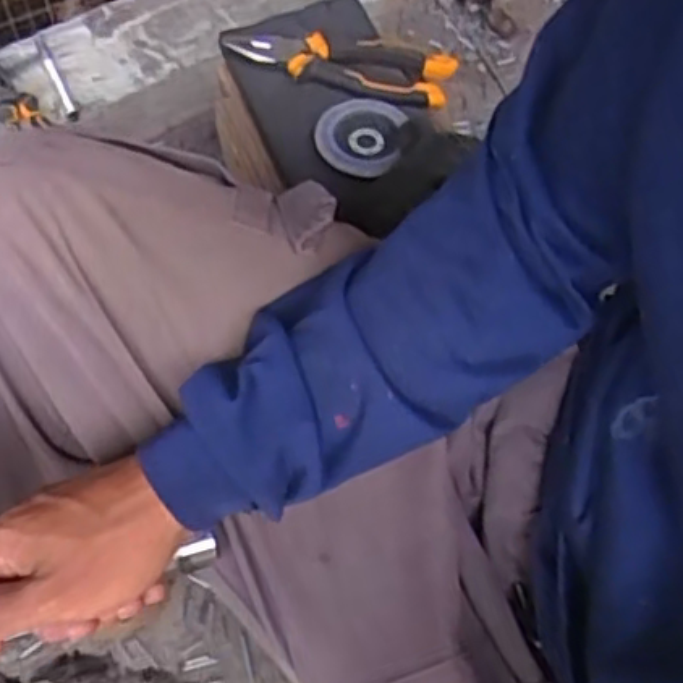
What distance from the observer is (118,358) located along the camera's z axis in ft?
1.537

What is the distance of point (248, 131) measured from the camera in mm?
761

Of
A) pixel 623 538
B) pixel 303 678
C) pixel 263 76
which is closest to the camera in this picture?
pixel 623 538

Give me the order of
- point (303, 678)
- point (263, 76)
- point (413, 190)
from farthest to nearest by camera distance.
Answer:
1. point (263, 76)
2. point (413, 190)
3. point (303, 678)

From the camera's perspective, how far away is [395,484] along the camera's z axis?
0.458 m

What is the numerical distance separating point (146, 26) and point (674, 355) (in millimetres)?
872

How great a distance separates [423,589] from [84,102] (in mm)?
734

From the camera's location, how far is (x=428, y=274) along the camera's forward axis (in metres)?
0.418

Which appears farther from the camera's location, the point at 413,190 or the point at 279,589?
the point at 413,190

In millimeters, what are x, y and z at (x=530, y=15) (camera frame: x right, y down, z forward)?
(263, -455, 1249)

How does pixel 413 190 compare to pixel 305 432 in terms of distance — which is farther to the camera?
pixel 413 190

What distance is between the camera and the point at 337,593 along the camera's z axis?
0.447 m

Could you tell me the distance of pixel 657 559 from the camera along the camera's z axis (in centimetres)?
37.9

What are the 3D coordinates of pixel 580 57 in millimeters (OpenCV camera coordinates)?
(100, -120, 379)

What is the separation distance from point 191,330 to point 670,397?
23.3 centimetres

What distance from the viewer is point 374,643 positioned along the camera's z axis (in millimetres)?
439

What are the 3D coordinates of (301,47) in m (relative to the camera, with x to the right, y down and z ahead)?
(-0.034, -0.252, 0.757)

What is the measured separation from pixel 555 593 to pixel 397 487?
8.7 cm

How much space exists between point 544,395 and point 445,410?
0.202ft

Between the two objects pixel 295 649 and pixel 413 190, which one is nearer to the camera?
pixel 295 649

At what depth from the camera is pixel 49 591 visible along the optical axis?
1.317 feet

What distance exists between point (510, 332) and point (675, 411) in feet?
0.323

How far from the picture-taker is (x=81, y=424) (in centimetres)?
47.7
